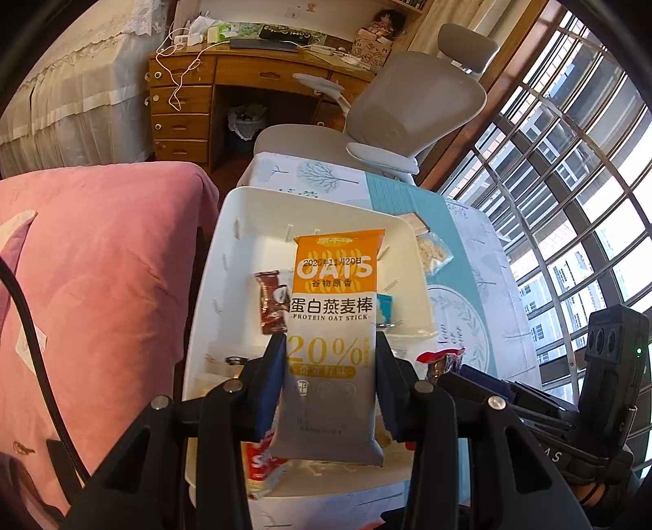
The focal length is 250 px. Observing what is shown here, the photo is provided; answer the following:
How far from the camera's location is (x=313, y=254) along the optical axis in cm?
12.9

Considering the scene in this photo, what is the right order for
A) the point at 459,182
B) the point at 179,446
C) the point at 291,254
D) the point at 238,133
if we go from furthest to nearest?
the point at 238,133, the point at 459,182, the point at 291,254, the point at 179,446

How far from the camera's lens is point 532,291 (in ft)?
1.91

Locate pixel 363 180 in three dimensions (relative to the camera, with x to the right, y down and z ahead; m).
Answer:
(0.082, -0.204, 0.504)

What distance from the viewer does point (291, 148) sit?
802 millimetres

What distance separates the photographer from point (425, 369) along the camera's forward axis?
167mm

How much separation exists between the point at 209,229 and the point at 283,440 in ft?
2.50

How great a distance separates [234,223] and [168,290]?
26.7cm

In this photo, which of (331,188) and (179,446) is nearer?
(179,446)

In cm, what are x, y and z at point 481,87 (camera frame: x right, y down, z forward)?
(47.2, -57.2, 48.4)

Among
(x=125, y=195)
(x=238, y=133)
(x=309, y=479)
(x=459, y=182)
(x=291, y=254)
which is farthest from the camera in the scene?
(x=238, y=133)

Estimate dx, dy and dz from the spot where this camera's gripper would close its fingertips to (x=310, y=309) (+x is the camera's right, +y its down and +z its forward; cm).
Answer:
(-0.6, -1.9, -1.5)

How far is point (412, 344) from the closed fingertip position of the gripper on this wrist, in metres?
0.14

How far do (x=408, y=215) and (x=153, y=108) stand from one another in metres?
1.23

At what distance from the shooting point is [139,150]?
96.6 cm

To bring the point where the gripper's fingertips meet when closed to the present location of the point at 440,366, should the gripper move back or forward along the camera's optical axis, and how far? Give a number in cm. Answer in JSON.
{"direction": "forward", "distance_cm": 3.0}

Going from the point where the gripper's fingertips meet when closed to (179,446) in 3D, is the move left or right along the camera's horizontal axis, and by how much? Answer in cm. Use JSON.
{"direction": "left", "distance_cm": 4.5}

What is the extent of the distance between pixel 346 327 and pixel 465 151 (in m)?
1.11

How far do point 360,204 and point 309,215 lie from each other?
17.1 cm

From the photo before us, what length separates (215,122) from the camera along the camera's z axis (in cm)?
101.6

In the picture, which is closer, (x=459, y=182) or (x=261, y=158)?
(x=261, y=158)

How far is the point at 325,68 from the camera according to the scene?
0.78 meters

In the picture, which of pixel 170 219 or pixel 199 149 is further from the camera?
pixel 199 149

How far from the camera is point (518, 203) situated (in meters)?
0.64

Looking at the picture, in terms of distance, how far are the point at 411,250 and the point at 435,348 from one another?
0.16 meters

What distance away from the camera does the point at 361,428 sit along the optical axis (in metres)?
0.09

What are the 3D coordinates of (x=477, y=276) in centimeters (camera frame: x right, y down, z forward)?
(33.2, -0.1, 47.4)
